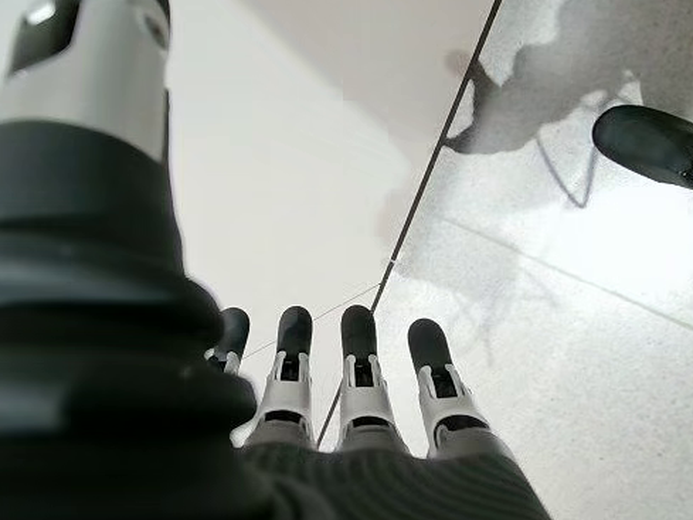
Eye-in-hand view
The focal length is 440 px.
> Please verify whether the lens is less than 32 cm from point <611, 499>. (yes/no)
No.
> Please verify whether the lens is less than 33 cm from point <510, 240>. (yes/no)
No.
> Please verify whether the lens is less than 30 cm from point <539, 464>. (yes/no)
No.
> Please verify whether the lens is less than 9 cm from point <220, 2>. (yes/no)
No.
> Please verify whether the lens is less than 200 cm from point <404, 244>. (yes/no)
Yes.
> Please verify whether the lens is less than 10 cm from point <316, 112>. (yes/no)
No.
